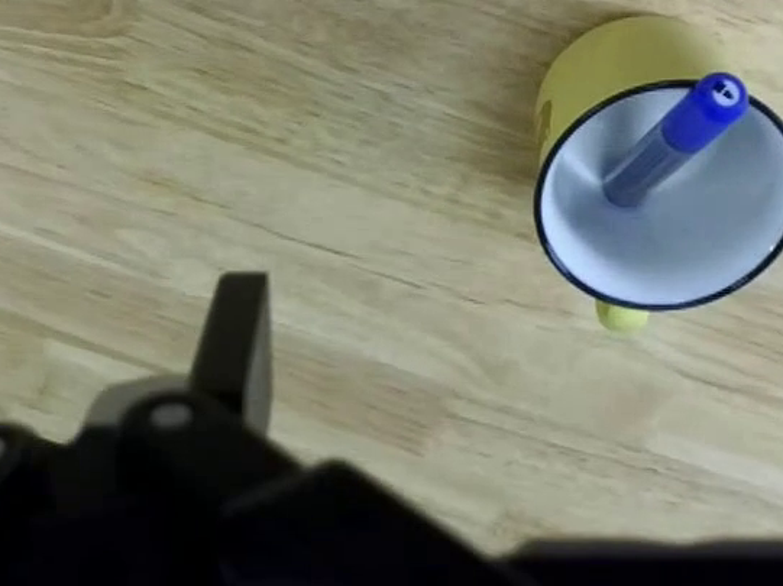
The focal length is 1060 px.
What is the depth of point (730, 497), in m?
0.57
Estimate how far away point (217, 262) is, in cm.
52.1
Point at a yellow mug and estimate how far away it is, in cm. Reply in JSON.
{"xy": [656, 256], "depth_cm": 42.6}
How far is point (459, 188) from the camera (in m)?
0.49
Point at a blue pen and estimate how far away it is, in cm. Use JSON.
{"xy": [714, 104], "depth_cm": 34.2}
